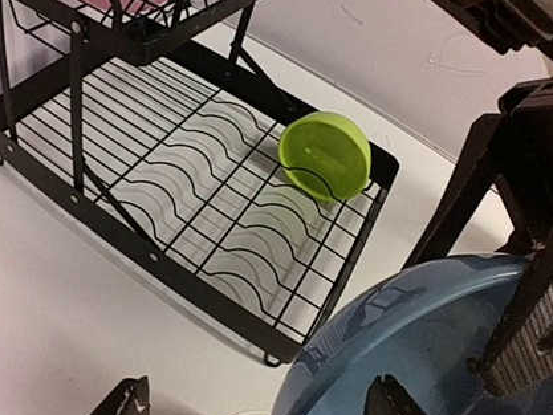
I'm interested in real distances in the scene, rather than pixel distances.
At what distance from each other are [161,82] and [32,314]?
0.347 metres

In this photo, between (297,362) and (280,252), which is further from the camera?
(280,252)

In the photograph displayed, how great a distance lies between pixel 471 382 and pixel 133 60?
245 millimetres

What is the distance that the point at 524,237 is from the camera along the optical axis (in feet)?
0.534

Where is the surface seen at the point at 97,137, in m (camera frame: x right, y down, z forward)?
(-0.208, -0.080, 0.492)

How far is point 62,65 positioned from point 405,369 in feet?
1.648

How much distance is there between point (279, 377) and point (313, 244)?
15.1 cm

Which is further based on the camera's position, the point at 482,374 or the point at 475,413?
the point at 475,413

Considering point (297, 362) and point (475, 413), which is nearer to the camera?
point (297, 362)

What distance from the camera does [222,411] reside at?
0.375 meters

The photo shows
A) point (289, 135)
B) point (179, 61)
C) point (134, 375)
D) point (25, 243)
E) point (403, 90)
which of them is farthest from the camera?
point (403, 90)

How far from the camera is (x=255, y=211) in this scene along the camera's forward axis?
49.4cm

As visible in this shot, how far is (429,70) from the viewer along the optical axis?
665mm

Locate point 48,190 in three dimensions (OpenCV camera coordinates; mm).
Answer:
(-226, -14, 408)

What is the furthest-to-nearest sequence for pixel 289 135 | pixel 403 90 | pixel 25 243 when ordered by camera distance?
pixel 403 90 → pixel 289 135 → pixel 25 243

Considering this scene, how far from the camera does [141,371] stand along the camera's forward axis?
1.227 feet

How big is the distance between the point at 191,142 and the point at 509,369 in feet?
1.549

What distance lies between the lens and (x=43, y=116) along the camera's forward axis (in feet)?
1.592

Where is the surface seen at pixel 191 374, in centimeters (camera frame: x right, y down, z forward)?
(-7.5, 15.2, 38.7)

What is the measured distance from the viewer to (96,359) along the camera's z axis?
0.366m

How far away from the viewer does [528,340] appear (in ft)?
0.302

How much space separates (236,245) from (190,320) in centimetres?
9.1

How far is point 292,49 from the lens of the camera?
755 millimetres
